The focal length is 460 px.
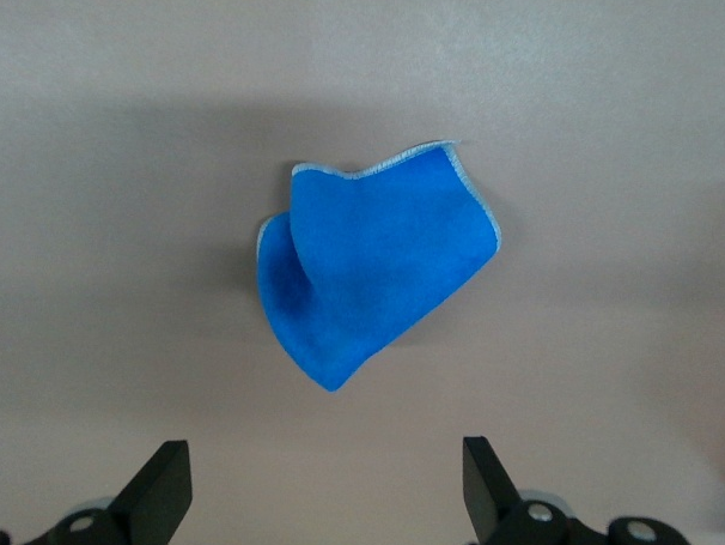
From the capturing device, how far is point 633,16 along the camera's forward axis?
0.955ft

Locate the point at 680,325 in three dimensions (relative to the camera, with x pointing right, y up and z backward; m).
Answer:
(0.253, -0.042, -0.366)

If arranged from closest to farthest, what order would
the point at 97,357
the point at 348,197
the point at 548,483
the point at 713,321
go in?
the point at 348,197
the point at 713,321
the point at 97,357
the point at 548,483

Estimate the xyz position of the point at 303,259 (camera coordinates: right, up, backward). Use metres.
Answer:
(-0.038, 0.008, -0.295)

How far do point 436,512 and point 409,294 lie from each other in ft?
0.89

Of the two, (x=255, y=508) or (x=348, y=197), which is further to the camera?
(x=255, y=508)

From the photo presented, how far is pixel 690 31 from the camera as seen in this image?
0.29 meters

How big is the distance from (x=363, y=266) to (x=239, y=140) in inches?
5.05

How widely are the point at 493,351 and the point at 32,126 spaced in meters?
0.39

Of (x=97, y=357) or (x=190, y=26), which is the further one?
(x=97, y=357)

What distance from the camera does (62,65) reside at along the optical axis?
311 mm

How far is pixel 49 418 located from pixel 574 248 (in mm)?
478

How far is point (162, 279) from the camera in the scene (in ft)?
1.20

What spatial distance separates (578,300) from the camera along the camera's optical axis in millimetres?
361

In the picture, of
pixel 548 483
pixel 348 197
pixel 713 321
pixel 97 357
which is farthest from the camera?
pixel 548 483

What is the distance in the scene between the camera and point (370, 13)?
11.62 inches

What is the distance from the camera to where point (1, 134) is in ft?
1.08

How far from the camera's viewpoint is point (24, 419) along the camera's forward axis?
42.0 centimetres

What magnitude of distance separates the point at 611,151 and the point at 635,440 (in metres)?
0.26

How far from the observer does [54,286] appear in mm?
371

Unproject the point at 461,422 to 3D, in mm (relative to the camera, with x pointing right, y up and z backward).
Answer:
(87, -131, -405)

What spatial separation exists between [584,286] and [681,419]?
16.2 cm

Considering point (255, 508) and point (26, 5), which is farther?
point (255, 508)
